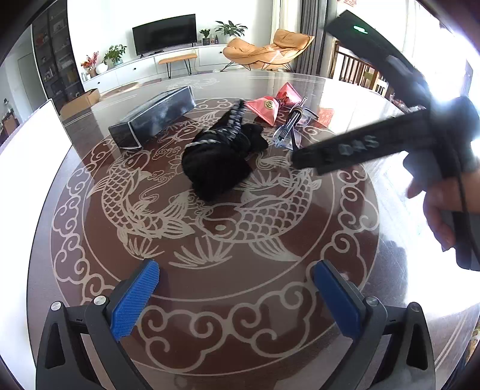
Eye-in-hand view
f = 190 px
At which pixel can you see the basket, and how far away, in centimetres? Can't see any basket
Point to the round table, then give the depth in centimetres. (354, 240), 12.3 cm
